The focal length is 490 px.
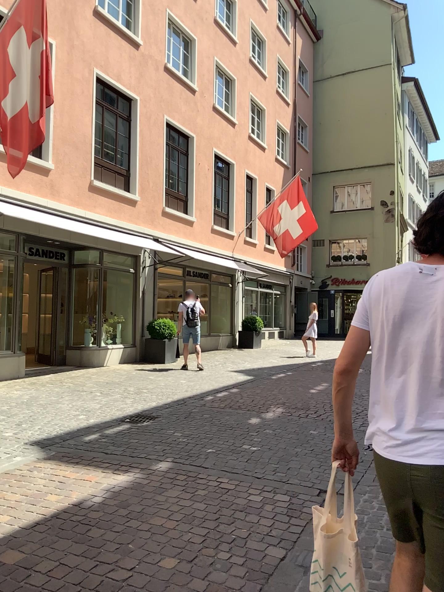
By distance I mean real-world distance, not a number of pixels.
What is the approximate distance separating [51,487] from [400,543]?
2.84 meters

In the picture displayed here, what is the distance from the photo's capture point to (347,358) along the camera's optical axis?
1567 millimetres

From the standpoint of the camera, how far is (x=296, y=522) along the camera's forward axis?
3.24 m

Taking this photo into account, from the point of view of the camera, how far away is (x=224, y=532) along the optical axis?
3049 mm

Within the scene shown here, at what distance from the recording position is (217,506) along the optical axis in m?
3.42

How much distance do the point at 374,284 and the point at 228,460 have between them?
10.8 feet

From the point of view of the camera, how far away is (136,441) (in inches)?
194

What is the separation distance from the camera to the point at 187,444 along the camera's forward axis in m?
4.86

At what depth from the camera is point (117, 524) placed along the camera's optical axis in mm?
3076

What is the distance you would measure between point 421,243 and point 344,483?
86 centimetres

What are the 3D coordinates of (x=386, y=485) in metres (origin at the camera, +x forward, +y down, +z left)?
(1.45, 0.56, -0.48)

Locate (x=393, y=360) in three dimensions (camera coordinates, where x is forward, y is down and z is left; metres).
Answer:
(1.46, 0.20, -0.50)

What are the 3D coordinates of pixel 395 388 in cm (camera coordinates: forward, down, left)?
(145, 28, -51)

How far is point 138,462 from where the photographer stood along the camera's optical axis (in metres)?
4.28

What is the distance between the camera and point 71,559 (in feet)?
8.71
